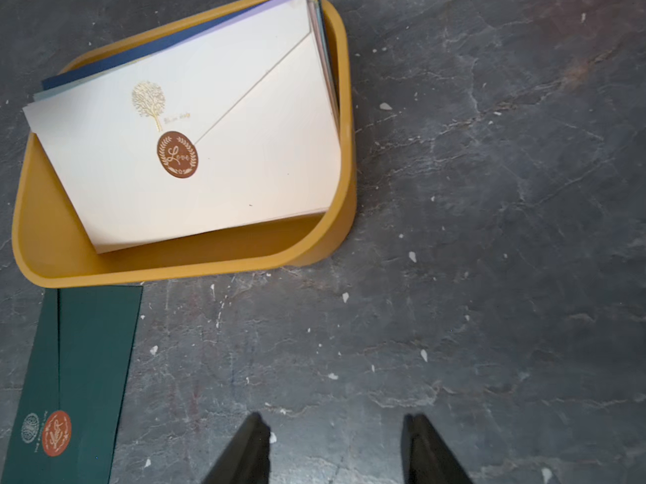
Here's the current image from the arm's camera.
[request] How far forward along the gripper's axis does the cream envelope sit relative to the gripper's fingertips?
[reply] Approximately 5.9 inches.
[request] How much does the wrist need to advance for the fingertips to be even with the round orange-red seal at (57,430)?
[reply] Still 4.2 inches.
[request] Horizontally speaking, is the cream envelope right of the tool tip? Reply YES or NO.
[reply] NO
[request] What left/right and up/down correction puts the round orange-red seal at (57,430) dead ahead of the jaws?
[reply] Roughly 8.8 inches left and 6.2 inches down.
